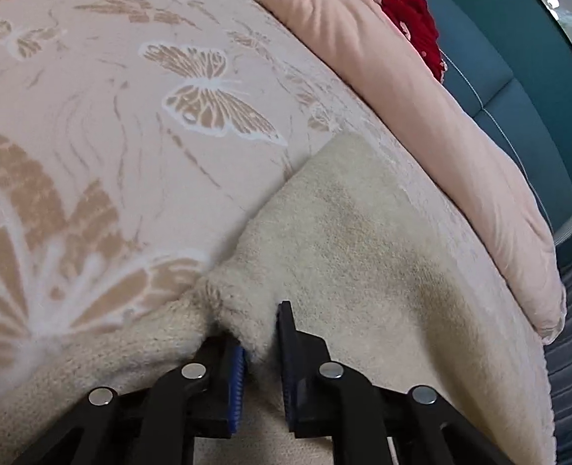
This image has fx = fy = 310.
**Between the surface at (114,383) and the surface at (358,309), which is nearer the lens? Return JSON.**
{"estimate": "surface at (114,383)"}

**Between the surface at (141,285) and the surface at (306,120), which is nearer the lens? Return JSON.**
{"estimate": "surface at (141,285)"}

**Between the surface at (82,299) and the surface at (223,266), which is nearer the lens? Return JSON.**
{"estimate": "surface at (82,299)"}

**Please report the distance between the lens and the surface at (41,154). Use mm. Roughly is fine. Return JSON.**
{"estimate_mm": 94}

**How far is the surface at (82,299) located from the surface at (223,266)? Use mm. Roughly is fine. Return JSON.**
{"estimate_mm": 58}

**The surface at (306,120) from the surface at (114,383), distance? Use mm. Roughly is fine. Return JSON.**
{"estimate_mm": 285}

